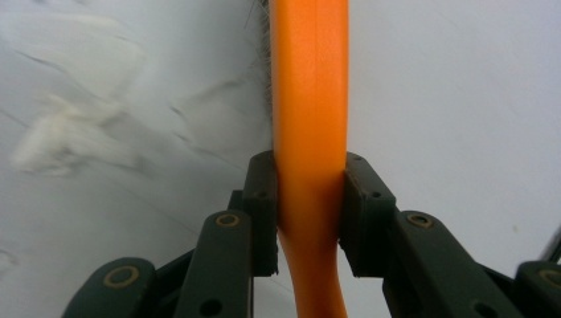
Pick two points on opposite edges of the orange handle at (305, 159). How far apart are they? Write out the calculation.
Physical size ≈ 2.1 cm
Endpoints: (275, 159), (344, 159)
Size in the image = 344 - 275 = 69 px
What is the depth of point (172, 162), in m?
0.146
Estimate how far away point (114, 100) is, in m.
0.137
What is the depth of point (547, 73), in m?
0.192
